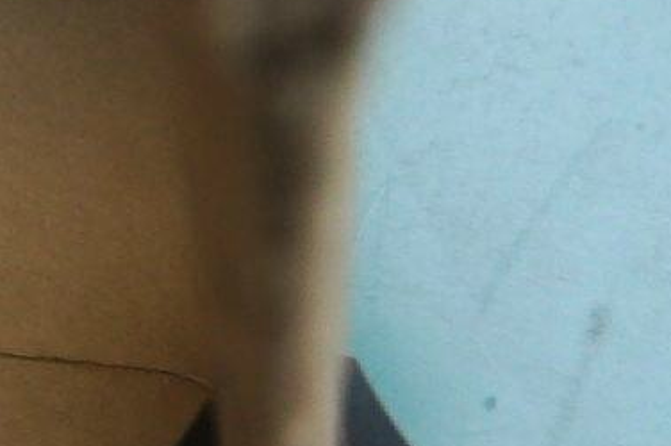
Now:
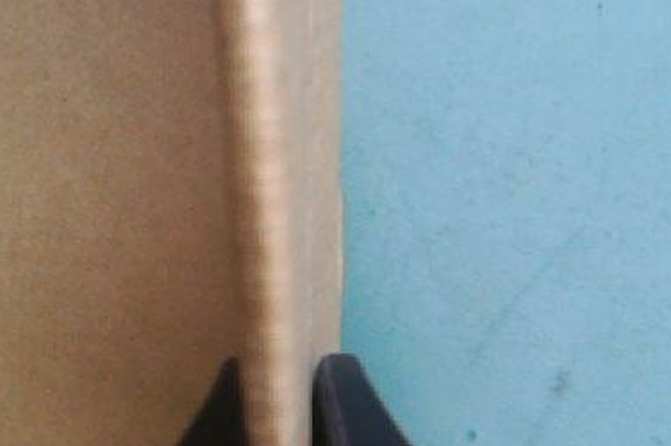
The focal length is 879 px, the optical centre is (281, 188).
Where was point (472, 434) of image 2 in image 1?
[490, 402]
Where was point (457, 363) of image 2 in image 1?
[465, 311]
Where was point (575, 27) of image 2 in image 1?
out of view
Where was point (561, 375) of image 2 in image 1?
[597, 312]
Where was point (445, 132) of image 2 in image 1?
[420, 20]
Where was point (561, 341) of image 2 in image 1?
[594, 269]
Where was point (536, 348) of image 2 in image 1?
[563, 282]
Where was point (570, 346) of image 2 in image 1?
[606, 275]
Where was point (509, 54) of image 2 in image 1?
out of view
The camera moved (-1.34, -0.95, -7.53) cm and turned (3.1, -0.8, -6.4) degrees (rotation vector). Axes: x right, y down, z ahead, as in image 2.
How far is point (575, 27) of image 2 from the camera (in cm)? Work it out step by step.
Match in image 1: out of view, so can't triangulate
Estimated depth ≈ 34.3 cm
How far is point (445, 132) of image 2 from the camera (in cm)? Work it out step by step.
Match in image 1: (420, 20)
Lens distortion: small
Without the rotation = (420, 20) rotated by (-3.1, 0.8, 6.4) degrees = (447, 85)
Disparity in y = 85 - 132 = -47 px
Pixels from centre = 85 - 188 = -103 px
Depth = (focal length × move down - pixels from centre × move ahead) / disparity = (879 × (-0.95) - (-103) × (-7.53)) / (-47) = (-835.05 - 775.59) / (-47) = -1610.64 / (-47) = 34.3 cm
